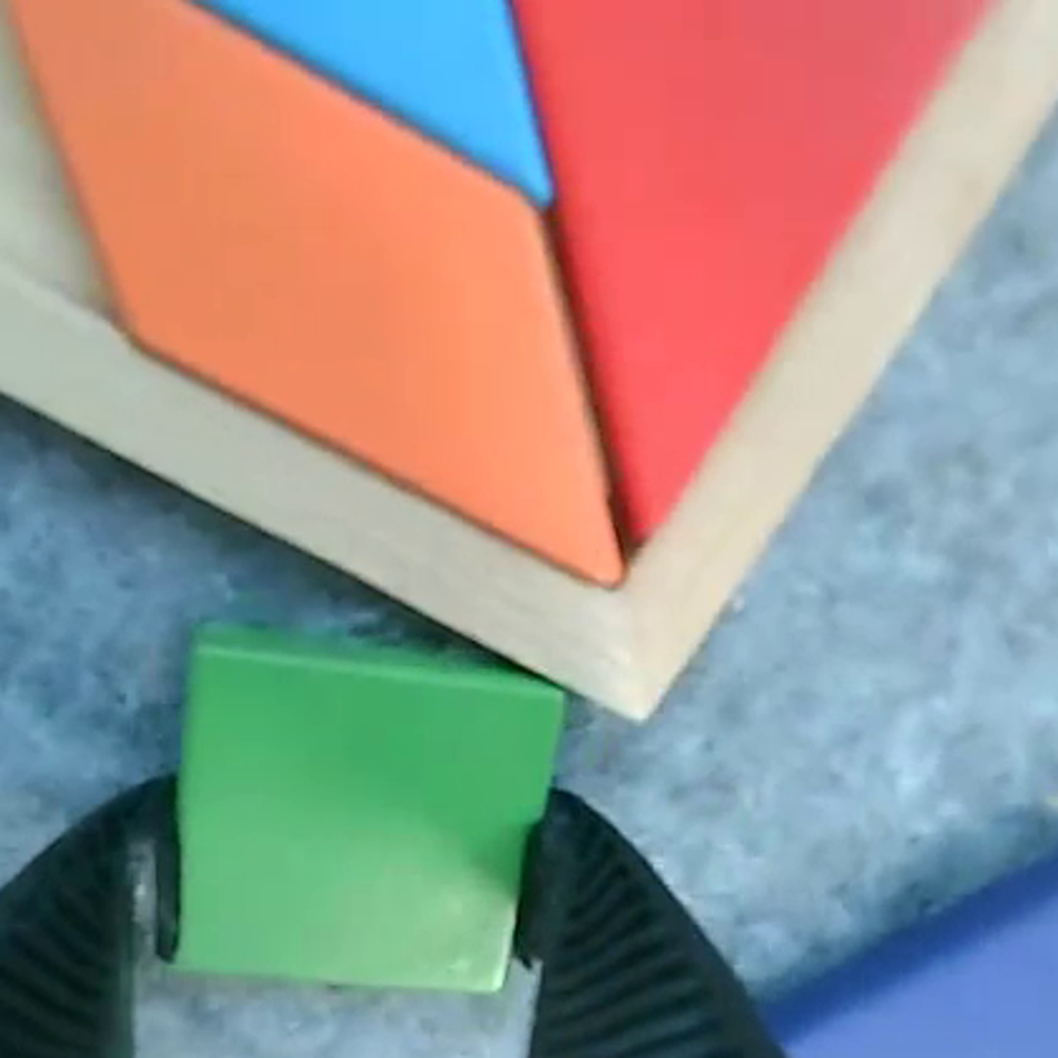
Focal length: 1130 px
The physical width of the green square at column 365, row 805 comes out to 1.4 in.
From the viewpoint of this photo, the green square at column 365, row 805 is 4.2 in away.
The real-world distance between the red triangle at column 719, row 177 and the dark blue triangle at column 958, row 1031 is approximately 3.5 in.
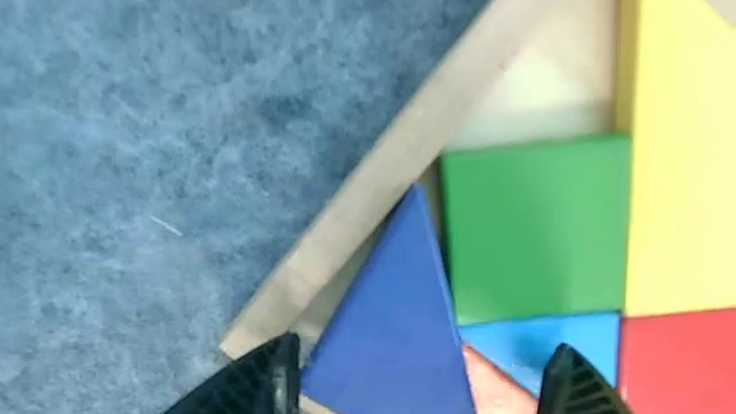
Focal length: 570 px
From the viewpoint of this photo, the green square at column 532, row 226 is 4.5 in away.
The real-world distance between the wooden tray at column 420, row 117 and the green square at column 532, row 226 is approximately 1.2 in.
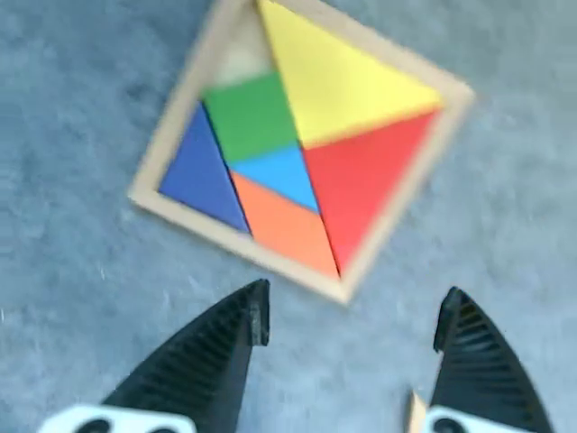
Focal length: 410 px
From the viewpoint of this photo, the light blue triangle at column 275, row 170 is 7.4 in away.
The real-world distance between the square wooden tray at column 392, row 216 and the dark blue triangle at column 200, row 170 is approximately 3.7 in.
